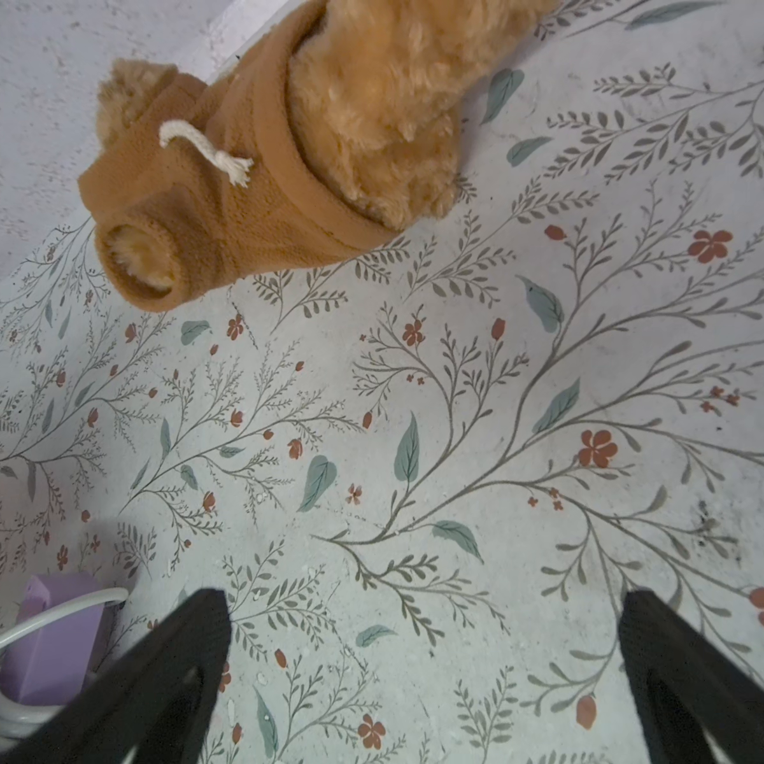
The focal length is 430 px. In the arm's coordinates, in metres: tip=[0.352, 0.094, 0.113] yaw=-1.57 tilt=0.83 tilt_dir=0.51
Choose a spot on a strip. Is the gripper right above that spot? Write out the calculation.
Strip: pixel (55, 629)
Where the gripper would land: (538, 555)
Gap right in the image ≈ -0.289 m
Gap up in the image ≈ -0.057 m
Image right, in the arm's axes = (cos(yaw), sin(yaw)) = (cos(-1.57), sin(-1.57)) = (0.001, -1.000)
Image up, in the arm's axes = (-sin(yaw), cos(yaw)) = (1.000, 0.001)
Move = gap right · image right + gap up · image up = -0.289 · (0.001, -1.000) + (-0.057) · (1.000, 0.001) = (-0.057, 0.289) m
New position = tip + move = (0.352, 0.094) + (-0.057, 0.289) = (0.295, 0.383) m
Distance to move = √((-0.057)² + 0.289²) = 0.295 m
Lined up (within 0.02 m)? 0.295 ≥ 0.02, so no
